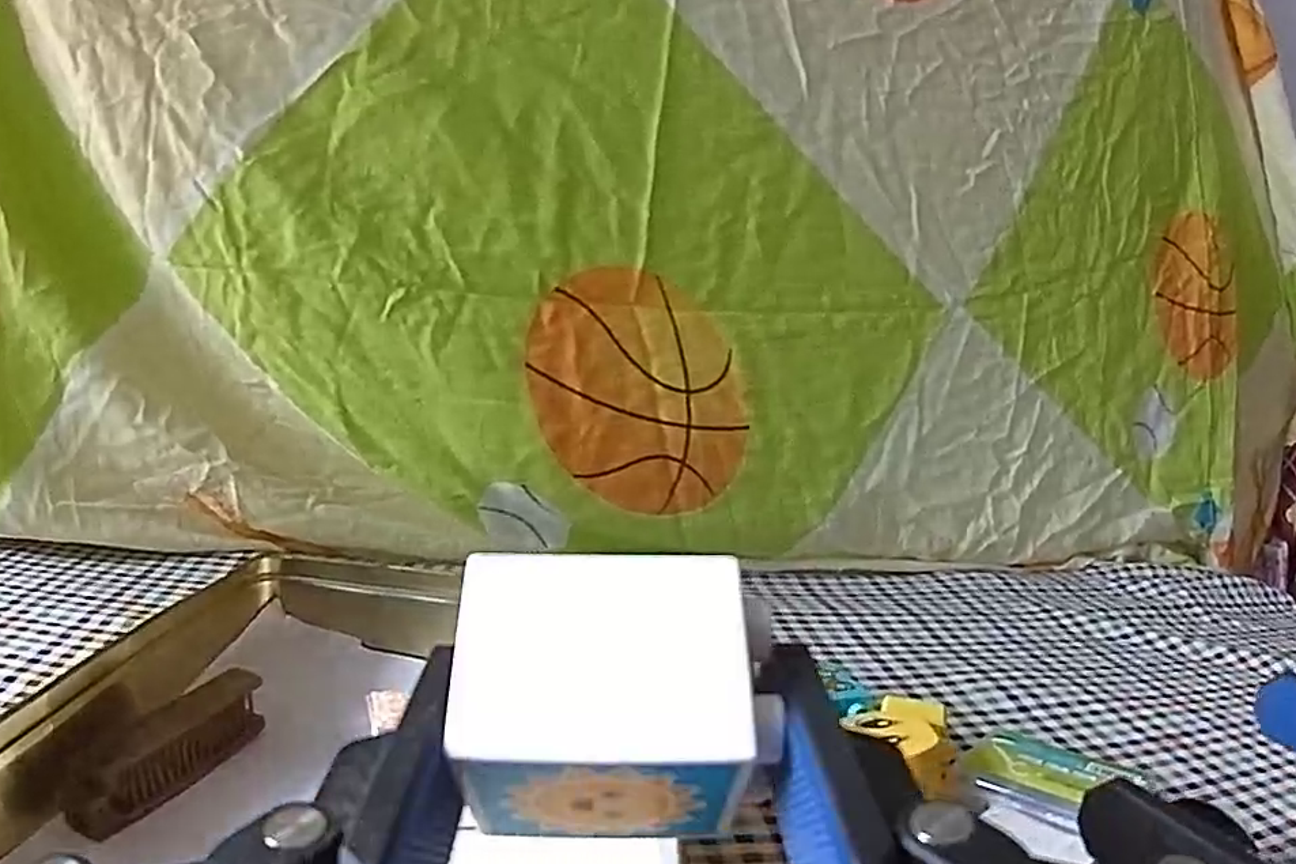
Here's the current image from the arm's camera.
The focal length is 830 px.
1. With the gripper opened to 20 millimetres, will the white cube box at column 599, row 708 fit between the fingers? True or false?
False
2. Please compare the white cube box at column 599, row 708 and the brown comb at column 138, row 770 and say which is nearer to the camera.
Should be the white cube box.
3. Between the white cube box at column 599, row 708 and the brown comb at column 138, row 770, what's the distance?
My estimate is 8.2 inches.
